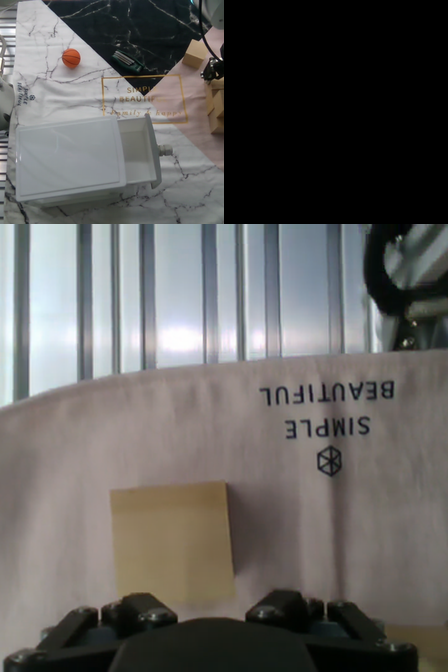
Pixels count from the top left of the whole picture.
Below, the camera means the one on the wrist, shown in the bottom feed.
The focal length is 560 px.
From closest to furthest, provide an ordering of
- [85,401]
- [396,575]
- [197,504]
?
[197,504]
[396,575]
[85,401]

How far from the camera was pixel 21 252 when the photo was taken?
352 millimetres

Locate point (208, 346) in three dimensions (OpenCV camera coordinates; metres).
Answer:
(-0.010, -0.063, 0.348)

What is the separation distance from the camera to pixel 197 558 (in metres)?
0.282

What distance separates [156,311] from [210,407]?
76mm

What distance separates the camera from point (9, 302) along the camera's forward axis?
0.351 meters

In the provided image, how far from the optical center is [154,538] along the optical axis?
0.284m

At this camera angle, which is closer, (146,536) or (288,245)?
(146,536)

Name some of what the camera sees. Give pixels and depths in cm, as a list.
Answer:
- single block (172,541): 28.3 cm

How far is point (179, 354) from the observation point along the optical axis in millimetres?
348

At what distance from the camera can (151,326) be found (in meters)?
0.349

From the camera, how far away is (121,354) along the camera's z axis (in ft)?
1.144

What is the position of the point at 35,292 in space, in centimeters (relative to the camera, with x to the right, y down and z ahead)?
(-11.8, -9.7, 35.1)

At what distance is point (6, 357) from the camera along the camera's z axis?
350 mm

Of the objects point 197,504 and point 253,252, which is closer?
point 197,504

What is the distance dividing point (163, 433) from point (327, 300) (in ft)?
0.431

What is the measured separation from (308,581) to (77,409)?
167mm

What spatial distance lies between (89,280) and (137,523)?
6.41 inches
